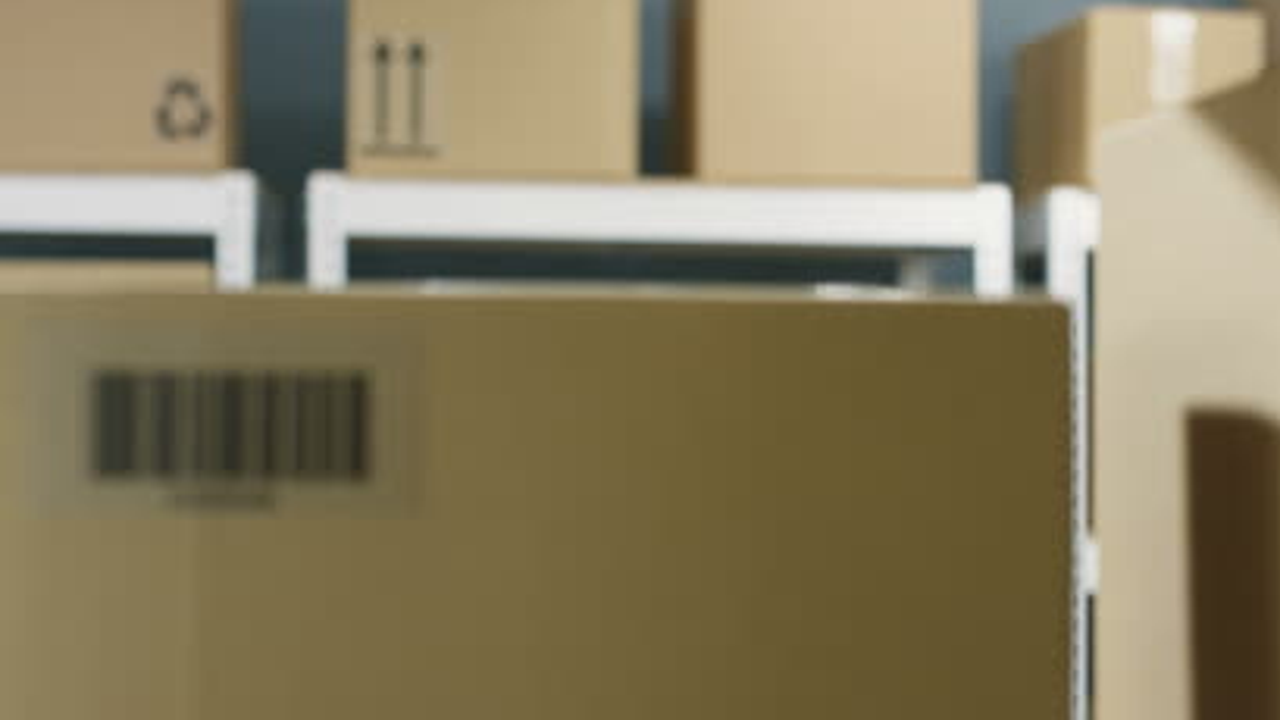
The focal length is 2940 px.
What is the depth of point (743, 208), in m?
3.860
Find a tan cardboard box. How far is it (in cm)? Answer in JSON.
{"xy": [496, 73], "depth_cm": 383.3}
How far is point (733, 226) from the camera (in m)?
3.855
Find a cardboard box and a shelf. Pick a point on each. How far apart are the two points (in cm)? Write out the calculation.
Cardboard box: pixel (830, 82), depth ≈ 387.4 cm
Shelf: pixel (665, 217), depth ≈ 385.0 cm
Offset in the image plane ≈ 28.1 cm
Depth offset = 387.4 - 385.0 = 2.4 cm
Total distance = √(offset in the image plane² + depth offset²) = √(28.1² + 2.4²) = 28.2 cm
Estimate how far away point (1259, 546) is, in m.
2.193
